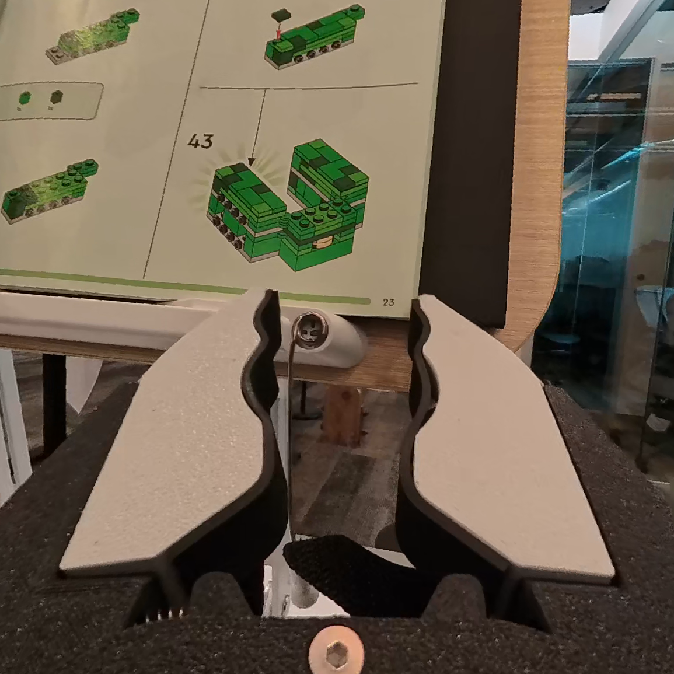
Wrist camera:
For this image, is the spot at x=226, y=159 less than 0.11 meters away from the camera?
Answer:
nope
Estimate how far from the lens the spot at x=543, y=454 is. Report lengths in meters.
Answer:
approximately 0.078 meters
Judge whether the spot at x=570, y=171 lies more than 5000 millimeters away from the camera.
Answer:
nope
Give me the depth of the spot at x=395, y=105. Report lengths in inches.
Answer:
approximately 6.6 inches
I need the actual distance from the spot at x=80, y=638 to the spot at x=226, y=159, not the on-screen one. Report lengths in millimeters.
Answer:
approximately 155 millimeters
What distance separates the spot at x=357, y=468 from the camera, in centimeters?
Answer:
approximately 212.5 centimeters
